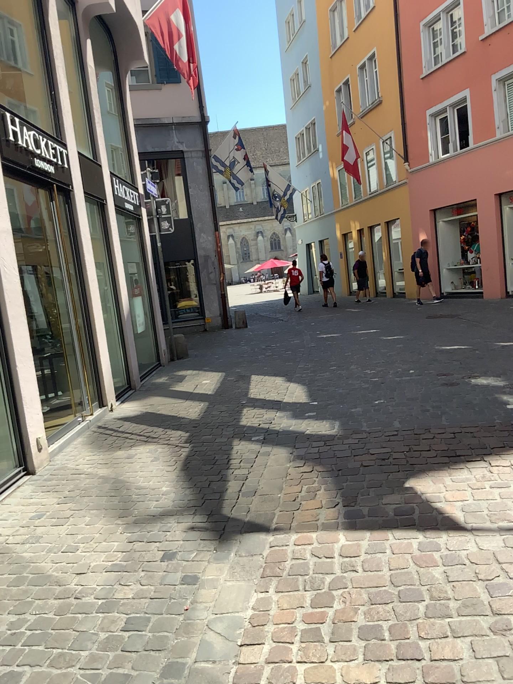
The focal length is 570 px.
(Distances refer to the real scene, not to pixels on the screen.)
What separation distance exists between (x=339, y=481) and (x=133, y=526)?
3.98ft

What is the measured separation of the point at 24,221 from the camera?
4.81 metres

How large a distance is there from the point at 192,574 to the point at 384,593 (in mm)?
862

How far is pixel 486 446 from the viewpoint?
3609mm

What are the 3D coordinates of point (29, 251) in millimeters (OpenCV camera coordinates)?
(-1936, -754, 4844)

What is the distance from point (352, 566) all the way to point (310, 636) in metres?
0.47

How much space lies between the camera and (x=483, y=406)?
14.6 feet

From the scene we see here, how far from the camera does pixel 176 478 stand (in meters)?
3.82

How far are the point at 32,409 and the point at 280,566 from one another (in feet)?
8.32

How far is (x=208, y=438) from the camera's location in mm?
4648

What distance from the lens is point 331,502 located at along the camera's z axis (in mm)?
3117

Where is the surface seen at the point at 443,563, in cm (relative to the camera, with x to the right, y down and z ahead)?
(77, 93, 236)

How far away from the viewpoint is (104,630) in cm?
221

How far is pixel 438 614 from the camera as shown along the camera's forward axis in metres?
2.05

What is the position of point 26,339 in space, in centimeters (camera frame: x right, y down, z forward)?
(-173, 0, 428)

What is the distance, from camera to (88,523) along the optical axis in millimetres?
3205

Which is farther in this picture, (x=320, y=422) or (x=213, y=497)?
(x=320, y=422)

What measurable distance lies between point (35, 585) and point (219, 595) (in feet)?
2.87

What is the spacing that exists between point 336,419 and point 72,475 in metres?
2.11
